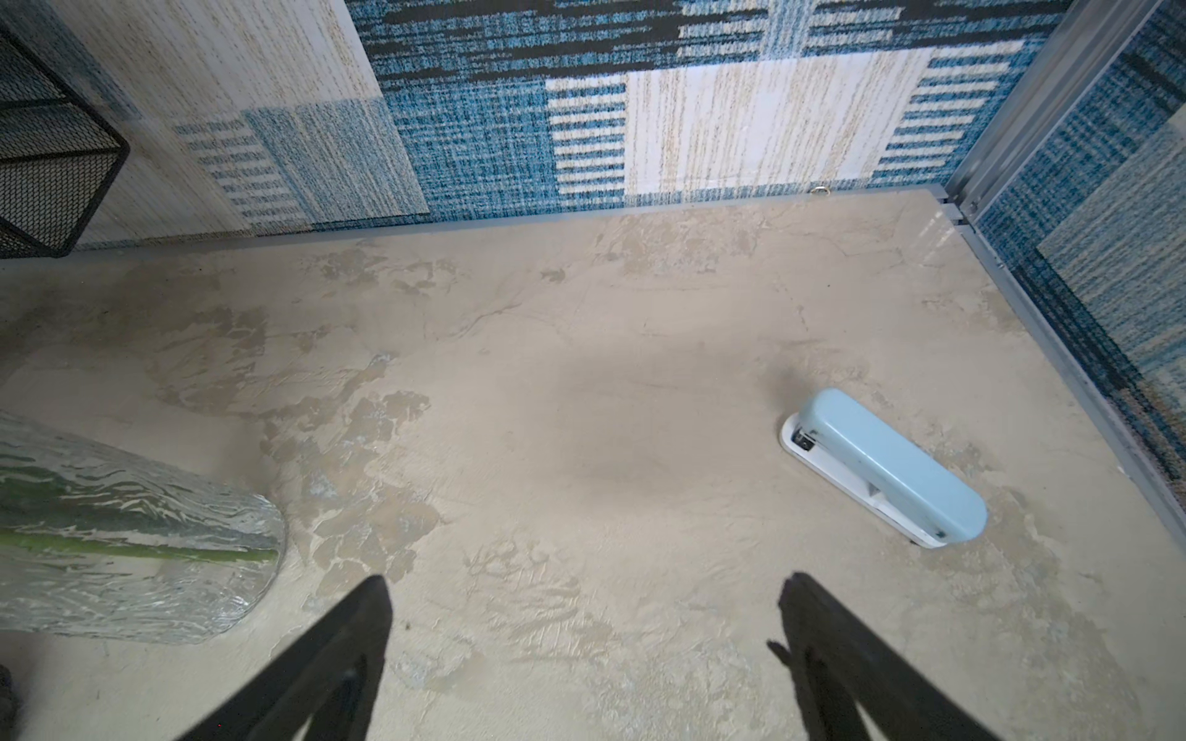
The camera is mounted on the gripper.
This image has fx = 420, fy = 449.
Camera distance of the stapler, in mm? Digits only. 237
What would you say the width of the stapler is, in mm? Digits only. 47
